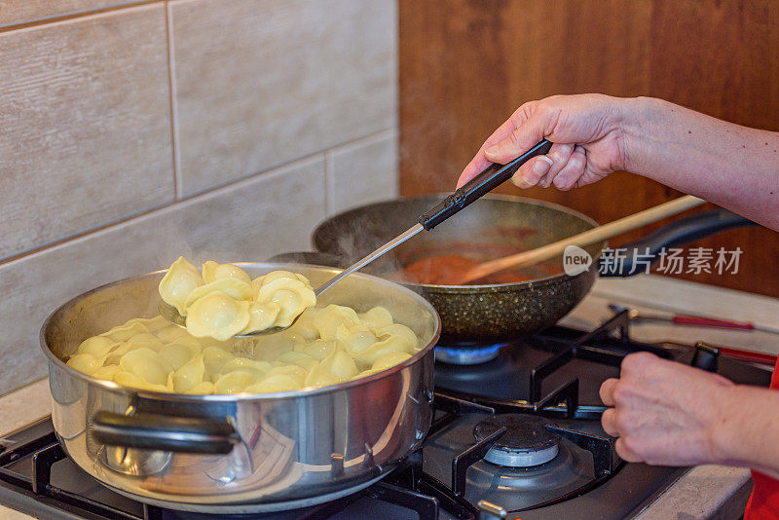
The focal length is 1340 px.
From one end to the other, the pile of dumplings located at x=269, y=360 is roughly 25 cm.
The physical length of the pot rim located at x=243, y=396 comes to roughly 26 cm.
